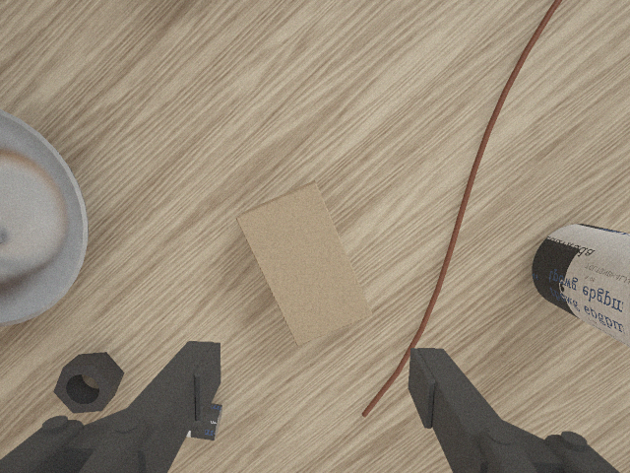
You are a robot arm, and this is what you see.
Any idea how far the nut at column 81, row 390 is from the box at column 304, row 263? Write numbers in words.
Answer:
twenty-one centimetres
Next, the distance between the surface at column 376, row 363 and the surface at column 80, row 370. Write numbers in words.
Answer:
twenty-three centimetres
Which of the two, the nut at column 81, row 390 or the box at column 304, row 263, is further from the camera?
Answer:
the nut
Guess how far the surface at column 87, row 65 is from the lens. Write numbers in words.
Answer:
twenty-seven centimetres
